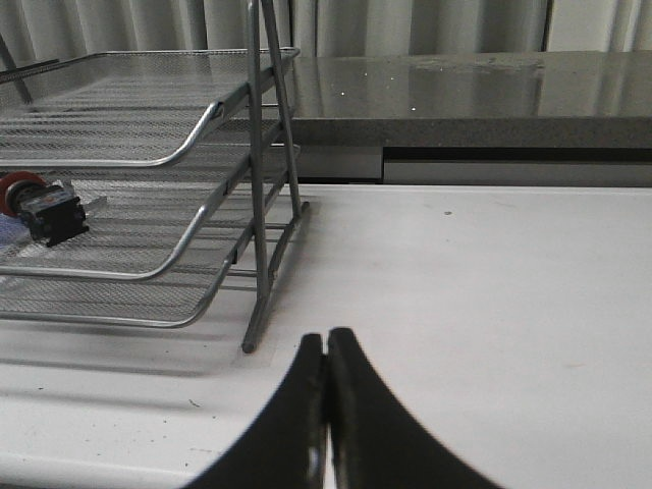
distance from camera to the rack at column 203, row 214: 32.7 cm
range to point column 473, row 352: 38.6 cm
point column 495, row 364 range from camera: 37.4 cm
distance to point column 102, row 130 minus distance to point column 356, row 474: 34.2 cm
camera proximity point column 559, row 166 vs point column 369, row 326: Point column 369, row 326
distance from camera to point column 71, row 217: 36.3 cm
